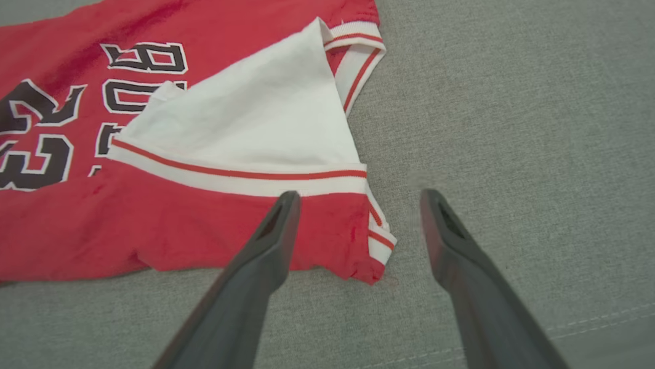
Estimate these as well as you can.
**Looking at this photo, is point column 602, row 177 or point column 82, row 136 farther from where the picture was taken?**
Point column 82, row 136, by depth.

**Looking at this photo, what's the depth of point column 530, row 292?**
17 cm, roughly.

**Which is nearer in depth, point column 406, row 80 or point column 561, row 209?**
Point column 561, row 209, it seems.

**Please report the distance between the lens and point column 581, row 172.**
Its depth is about 18 cm.

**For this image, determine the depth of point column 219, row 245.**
I'd estimate 18 cm.

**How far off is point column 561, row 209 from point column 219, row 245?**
approx 20 cm

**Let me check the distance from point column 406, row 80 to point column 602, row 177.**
Just about 14 cm.

